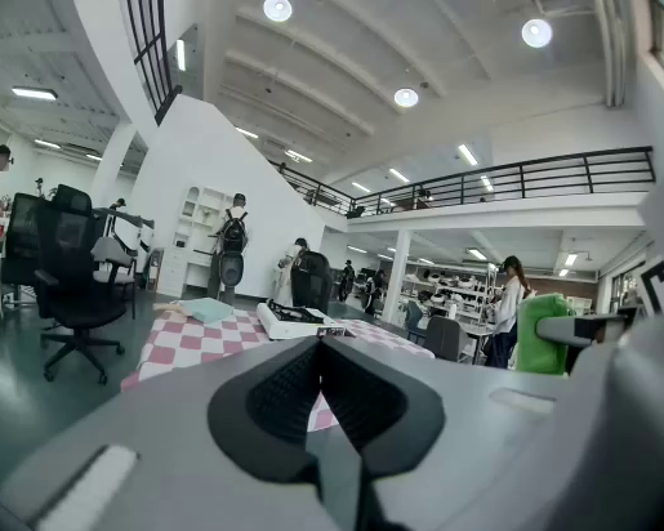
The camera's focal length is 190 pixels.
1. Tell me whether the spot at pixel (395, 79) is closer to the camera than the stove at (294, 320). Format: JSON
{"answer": false}
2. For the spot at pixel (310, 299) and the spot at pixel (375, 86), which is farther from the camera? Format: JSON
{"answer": "spot at pixel (375, 86)"}
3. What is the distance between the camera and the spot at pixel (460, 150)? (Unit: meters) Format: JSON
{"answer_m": 4.89}
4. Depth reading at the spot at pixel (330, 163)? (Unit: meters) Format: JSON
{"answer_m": 8.21}
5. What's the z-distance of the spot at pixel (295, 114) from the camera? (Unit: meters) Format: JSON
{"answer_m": 5.53}
